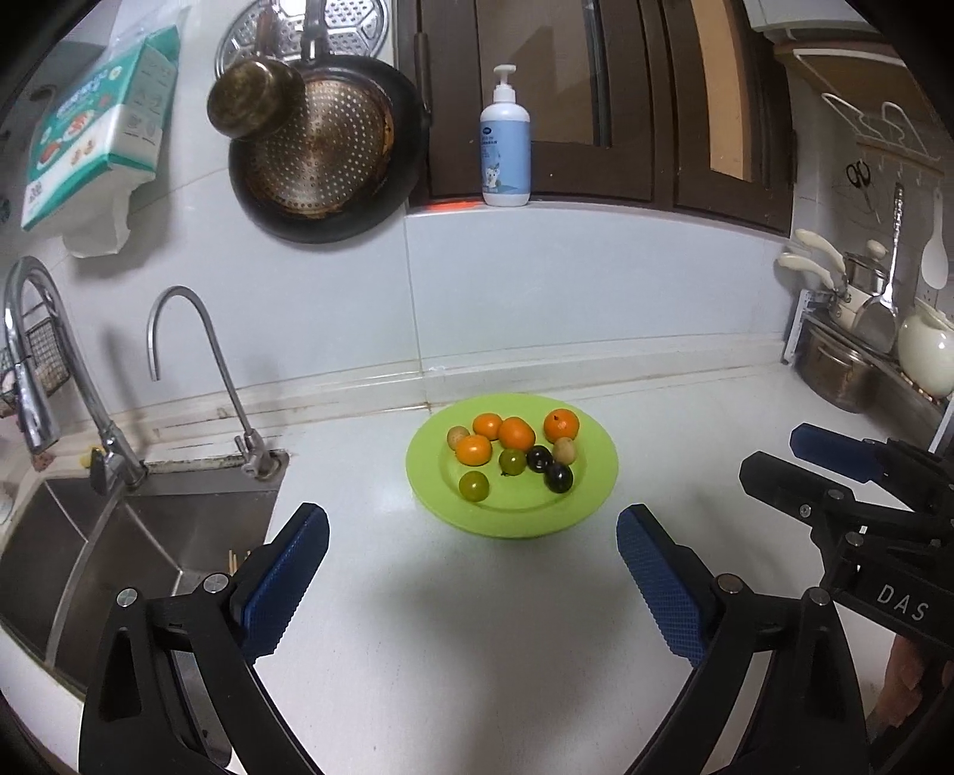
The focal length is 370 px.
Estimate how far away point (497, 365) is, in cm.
48.4
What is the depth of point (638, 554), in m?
0.09
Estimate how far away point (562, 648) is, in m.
0.22
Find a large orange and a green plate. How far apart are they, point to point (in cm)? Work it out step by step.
Large orange: pixel (514, 434), depth ~ 37.3 cm
Green plate: pixel (518, 507), depth ~ 33.1 cm
Difference in the image plane ~ 6.5 cm
Depth difference = 37.3 - 33.1 = 4.2 cm
Distance = sqrt(difference in the image plane**2 + depth difference**2) = sqrt(6.5**2 + 4.2**2) = 7.7 cm
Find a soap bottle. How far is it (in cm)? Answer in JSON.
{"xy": [505, 122], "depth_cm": 32.3}
